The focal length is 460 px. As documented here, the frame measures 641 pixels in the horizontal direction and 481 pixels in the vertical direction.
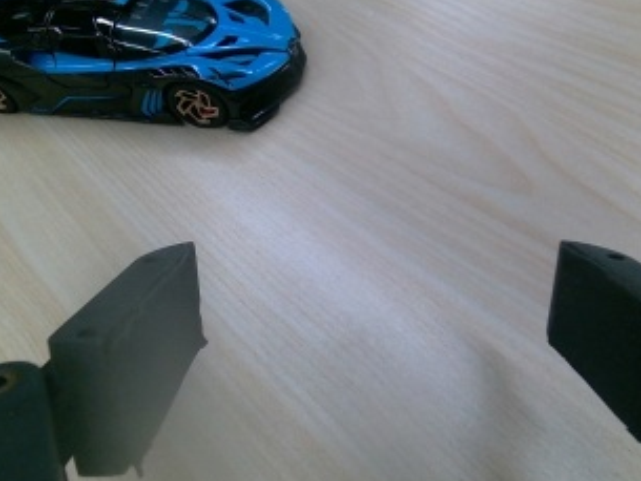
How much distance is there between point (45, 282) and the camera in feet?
0.49

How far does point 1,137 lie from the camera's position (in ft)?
0.61

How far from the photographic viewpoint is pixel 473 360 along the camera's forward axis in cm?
12.5

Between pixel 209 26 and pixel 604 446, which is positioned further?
pixel 209 26

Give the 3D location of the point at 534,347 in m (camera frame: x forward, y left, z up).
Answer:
(0.125, -0.060, -0.030)

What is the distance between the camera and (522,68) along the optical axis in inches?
7.12

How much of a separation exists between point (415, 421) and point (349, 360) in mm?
23

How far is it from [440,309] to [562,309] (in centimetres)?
4.5

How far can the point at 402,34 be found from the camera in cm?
19.8

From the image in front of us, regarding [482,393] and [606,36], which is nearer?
[482,393]

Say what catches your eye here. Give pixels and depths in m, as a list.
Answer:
- car (110,51): 0.167 m

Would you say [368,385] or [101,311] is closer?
[101,311]

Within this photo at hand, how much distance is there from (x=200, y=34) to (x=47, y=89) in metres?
0.06

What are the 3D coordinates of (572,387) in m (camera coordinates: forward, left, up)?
(0.118, -0.067, -0.039)

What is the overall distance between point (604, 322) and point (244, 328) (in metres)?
0.09

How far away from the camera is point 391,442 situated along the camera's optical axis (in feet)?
0.38

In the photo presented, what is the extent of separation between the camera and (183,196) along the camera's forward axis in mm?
163

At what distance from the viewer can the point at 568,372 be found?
4.74 inches
